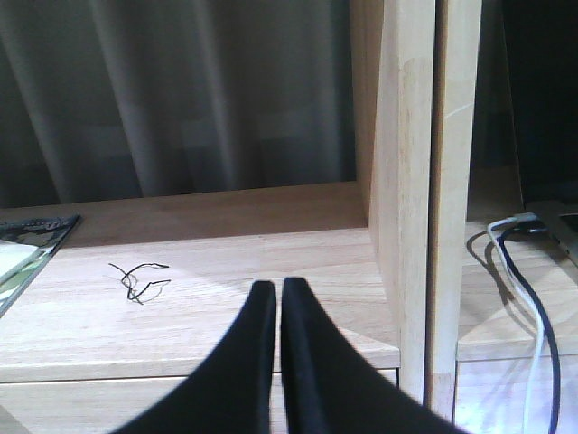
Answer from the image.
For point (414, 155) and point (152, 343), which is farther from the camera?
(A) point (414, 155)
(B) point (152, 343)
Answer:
B
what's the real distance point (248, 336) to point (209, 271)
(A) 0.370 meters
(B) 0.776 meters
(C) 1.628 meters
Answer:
A
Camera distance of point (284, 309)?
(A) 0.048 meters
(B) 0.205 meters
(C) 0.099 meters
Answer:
C
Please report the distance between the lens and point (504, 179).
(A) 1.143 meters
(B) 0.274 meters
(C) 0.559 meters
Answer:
C
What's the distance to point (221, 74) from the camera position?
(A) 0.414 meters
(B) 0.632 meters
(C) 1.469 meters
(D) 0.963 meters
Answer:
B
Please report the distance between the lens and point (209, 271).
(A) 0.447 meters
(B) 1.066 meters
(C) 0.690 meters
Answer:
A
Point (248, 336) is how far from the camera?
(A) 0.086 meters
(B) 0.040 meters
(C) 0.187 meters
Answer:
A
